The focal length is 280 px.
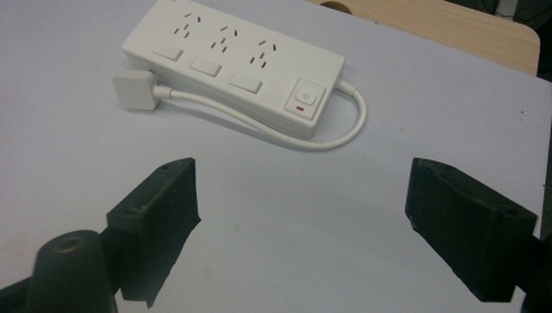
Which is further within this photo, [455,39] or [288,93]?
[455,39]

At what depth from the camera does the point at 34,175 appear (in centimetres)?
26.1

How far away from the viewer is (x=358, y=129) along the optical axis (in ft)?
0.888

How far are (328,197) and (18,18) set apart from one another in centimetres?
40.4

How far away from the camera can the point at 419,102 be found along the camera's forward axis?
11.33 inches

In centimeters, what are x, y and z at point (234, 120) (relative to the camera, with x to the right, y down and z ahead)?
(-3.9, -3.6, 28.1)

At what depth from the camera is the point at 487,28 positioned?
0.348 metres

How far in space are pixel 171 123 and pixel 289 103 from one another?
120mm

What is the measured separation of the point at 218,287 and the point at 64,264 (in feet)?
0.630

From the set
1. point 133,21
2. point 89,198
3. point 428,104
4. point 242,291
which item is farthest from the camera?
point 133,21

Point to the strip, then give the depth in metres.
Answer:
(237, 61), 0.275 metres

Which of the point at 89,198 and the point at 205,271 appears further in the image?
the point at 89,198

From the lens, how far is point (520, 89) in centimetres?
29.3

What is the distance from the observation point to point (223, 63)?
27.5 centimetres

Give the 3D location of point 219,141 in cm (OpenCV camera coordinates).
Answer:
(-5.3, -1.5, 27.3)

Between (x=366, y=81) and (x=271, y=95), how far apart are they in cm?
10.7

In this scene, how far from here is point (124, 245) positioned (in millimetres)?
67

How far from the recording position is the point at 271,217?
0.248 m
